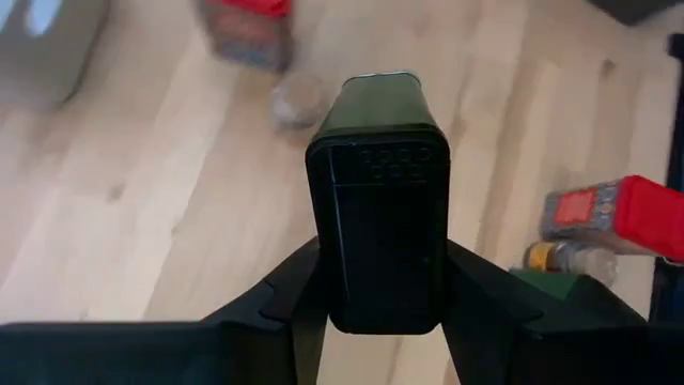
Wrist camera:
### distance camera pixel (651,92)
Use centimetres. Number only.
35.7

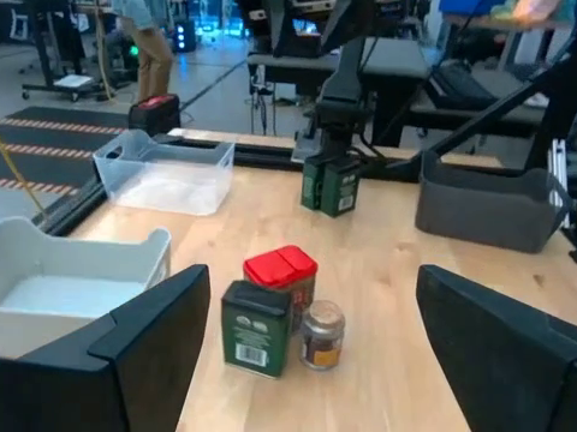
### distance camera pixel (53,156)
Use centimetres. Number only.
273.2

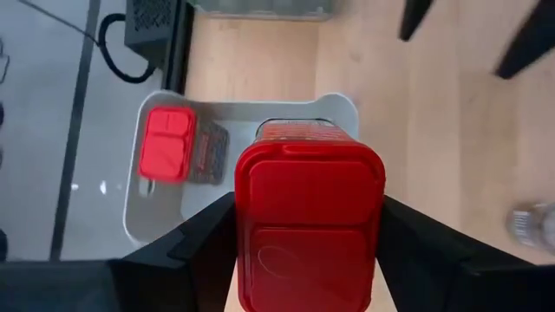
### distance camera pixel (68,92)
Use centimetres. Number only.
151.9

